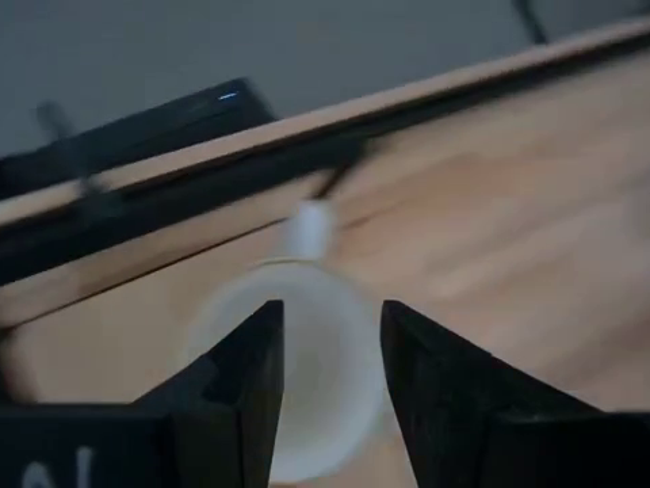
viewer distance to the spot at (65,258) (cm): 30
viewer distance to the spot at (493,339) (cm): 39
viewer distance to the spot at (237,250) (cm): 30
viewer distance to the spot at (115,49) (cm): 101
viewer distance to the spot at (466,378) (cm): 7
viewer distance to the spot at (340,160) (cm): 38
the spot at (195,163) observed depth (cm): 33
straight-line distance the spot at (493,339) to the spot at (466,378) (cm): 35
